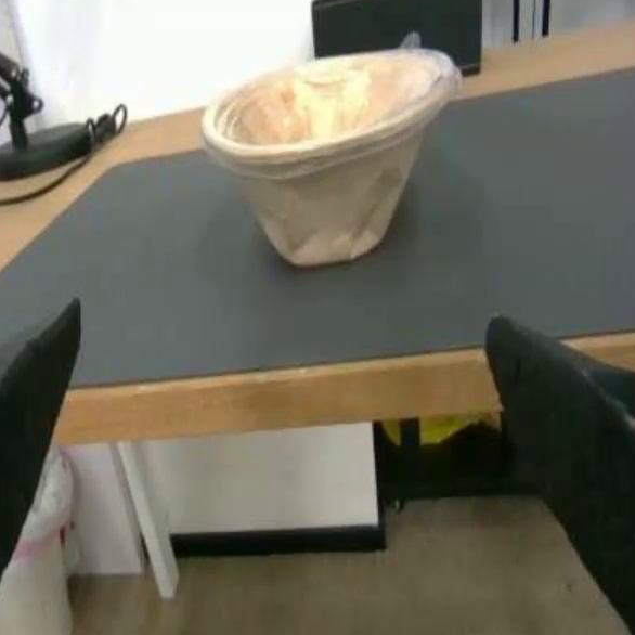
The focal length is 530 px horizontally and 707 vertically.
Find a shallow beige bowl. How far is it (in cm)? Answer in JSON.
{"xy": [308, 163], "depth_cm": 24.1}
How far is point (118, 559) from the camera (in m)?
1.222
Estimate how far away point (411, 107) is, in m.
0.251
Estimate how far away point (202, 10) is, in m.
0.786
